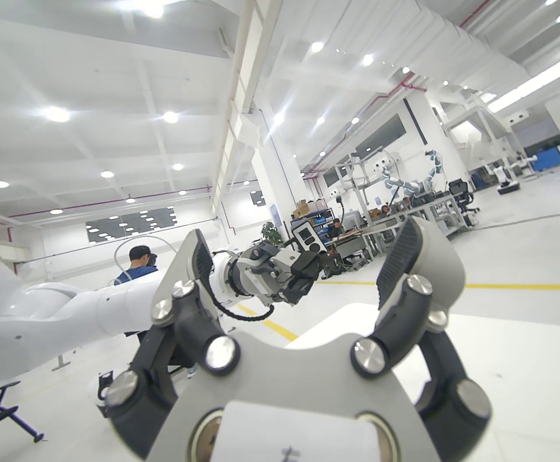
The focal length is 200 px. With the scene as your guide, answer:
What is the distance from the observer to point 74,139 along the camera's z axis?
388.3 cm

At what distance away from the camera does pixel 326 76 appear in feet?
14.012

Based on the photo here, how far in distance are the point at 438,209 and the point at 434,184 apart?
25.07 inches

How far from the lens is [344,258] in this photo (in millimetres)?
4286

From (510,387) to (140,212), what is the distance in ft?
25.309

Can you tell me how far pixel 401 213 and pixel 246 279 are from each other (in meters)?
4.198

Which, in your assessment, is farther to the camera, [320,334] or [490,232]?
[490,232]

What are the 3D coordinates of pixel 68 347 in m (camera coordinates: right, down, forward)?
(-0.357, 0.205, 0.303)

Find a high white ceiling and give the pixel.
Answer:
(109, 57)

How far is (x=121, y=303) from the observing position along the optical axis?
31.2 centimetres

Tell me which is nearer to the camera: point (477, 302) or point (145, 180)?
point (477, 302)

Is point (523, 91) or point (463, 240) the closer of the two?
point (463, 240)

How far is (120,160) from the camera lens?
470.2cm

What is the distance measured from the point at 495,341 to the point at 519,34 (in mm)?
7095

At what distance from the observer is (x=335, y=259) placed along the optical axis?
4226mm

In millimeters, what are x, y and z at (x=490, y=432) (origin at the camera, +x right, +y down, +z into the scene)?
(255, 285, 252)

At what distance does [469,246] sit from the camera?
2.931 metres

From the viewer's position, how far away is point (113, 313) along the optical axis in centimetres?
31.0

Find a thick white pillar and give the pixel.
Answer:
[281,166]
